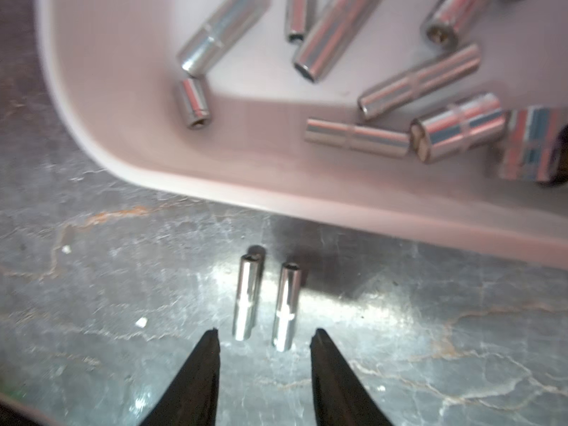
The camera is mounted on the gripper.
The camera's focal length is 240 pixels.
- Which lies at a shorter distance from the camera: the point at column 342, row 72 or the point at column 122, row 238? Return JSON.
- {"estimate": "point at column 342, row 72"}
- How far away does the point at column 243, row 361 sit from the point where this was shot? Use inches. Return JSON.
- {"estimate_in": 6.2}
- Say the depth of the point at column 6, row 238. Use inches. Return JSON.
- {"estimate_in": 7.3}
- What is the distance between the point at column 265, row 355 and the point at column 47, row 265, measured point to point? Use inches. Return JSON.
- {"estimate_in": 7.5}
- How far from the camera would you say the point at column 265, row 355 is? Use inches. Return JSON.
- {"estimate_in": 6.1}
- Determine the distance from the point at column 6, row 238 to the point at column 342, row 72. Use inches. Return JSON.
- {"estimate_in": 11.4}
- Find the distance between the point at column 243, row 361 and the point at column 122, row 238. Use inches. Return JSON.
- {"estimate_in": 4.6}
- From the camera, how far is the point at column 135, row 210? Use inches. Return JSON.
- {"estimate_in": 6.2}
